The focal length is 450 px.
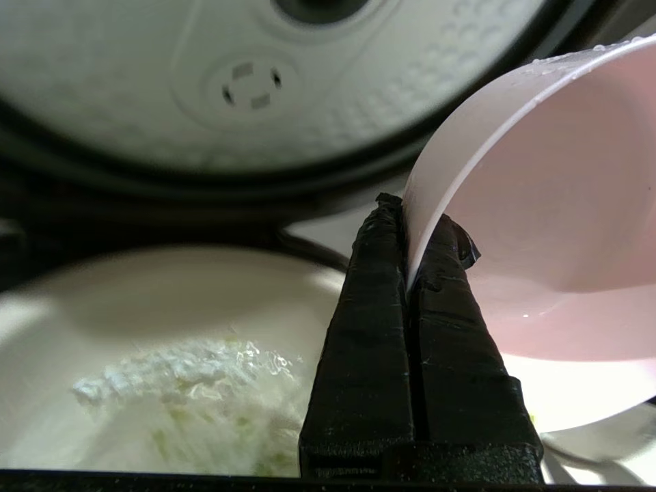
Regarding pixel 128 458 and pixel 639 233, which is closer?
pixel 639 233

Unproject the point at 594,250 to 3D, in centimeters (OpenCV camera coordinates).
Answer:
(10.5, 0.2, 16.7)

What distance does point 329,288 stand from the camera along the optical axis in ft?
0.849

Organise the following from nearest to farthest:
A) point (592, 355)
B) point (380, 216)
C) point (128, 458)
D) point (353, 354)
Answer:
point (353, 354) < point (380, 216) < point (592, 355) < point (128, 458)

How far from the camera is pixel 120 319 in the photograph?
0.213 m

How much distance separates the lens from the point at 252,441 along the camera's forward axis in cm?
25.2

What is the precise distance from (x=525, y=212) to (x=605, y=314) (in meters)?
0.053

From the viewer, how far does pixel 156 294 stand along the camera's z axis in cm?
22.4

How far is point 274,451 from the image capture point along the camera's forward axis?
252 mm

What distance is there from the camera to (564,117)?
138mm

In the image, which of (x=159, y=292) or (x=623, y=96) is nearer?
(x=623, y=96)

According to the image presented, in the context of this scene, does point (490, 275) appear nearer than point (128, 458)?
Yes

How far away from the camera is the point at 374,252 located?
0.362ft

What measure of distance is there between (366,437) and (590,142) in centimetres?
13.0

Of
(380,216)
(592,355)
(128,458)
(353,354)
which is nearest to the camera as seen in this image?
(353,354)

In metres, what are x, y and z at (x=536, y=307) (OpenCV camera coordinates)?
(0.086, 0.025, 0.176)

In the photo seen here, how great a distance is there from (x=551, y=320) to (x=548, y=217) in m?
0.043

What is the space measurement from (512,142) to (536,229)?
3.9cm

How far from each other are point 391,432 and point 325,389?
14 millimetres

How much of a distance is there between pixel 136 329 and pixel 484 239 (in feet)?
0.550

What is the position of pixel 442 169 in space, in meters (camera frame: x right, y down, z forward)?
(0.029, -0.019, 0.111)

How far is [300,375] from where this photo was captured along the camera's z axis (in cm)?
26.5

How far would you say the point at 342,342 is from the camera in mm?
86
